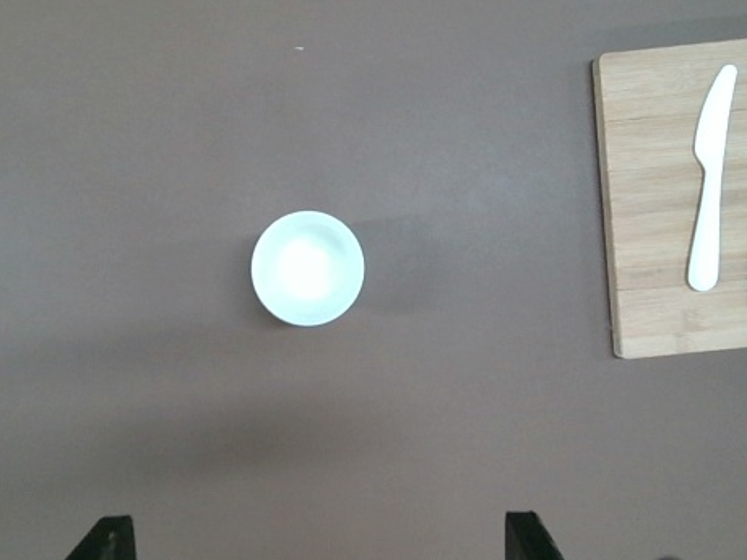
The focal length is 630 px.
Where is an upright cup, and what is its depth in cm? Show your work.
Position in the image: (306, 268)
Edge pixels: (267, 309), (349, 228)
Size in pixels = sqrt((349 - 267)^2 + (309 - 228)^2) = 115 px
Physical size ≈ 7.8 cm
Distance = focal length * physical size / size in pixels = 630 * 7.8 / 115 = 42.7 cm
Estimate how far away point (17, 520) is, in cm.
51.6
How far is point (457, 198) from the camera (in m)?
0.499
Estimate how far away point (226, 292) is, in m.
0.504
